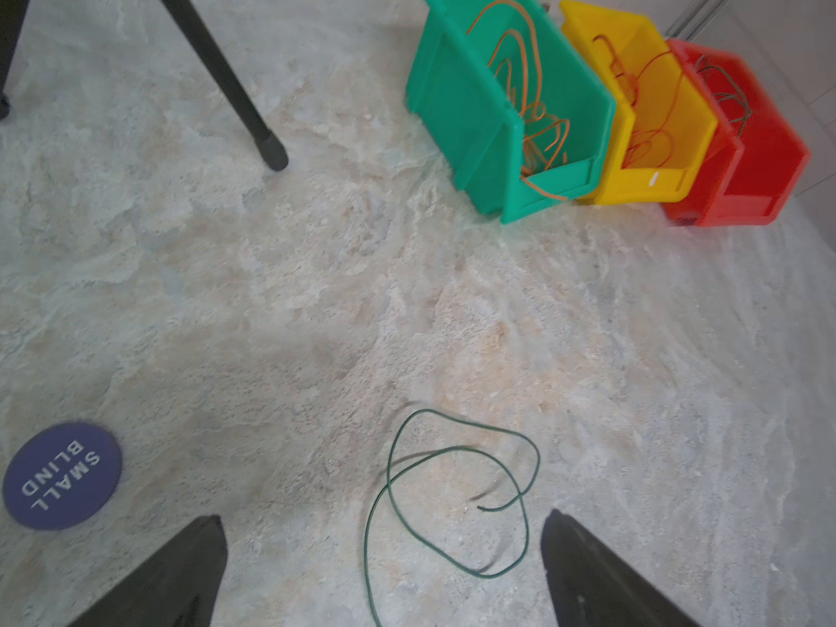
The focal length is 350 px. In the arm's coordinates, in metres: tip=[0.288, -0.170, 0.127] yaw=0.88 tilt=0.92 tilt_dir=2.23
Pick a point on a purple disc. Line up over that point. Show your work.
Purple disc: at (60, 474)
Spot straight below the gripper: (329, 512)
Gap right in the picture: about -0.134 m
Gap up in the picture: about 0.018 m
Picture right, in the arm's axes = (cos(yaw), sin(yaw)) = (cos(0.88), sin(0.88)) = (0.637, 0.771)
Picture up, in the arm's axes = (-sin(yaw), cos(yaw)) = (-0.771, 0.637)
Move = gap right * picture right + gap up * picture up = -0.134 * (0.637, 0.771) + 0.018 * (-0.771, 0.637) = (-0.099, -0.092) m
New position = tip + move = (0.288, -0.170) + (-0.099, -0.092) = (0.189, -0.262) m
Length of the move = sqrt((-0.099)^2 + (-0.092)^2) = 0.135 m
Lined up already (within 0.02 m)? 0.135 >= 0.02, so no
